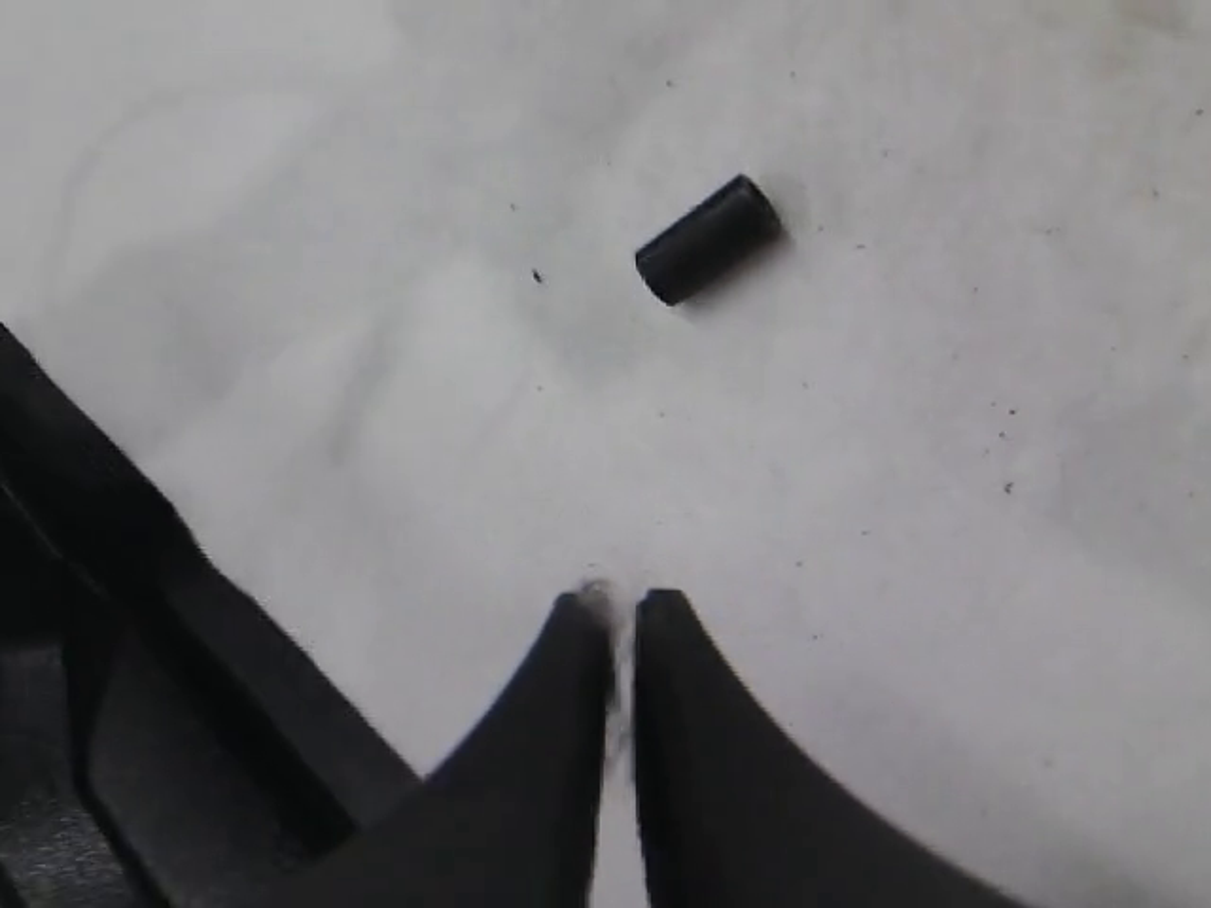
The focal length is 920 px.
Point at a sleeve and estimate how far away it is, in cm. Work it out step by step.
Position in the image: (710, 239)
Endpoints: (649, 289), (768, 199)
Size in pixels = √((768 - 649)² + (289 - 199)²) = 149 px
True size ≈ 3.4 cm
Distance = focal length · true size / size in pixels = 920 · 3.4 / 149 = 21.0 cm
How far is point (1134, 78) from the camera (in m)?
0.186
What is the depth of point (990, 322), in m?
0.197
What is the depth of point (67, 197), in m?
0.357
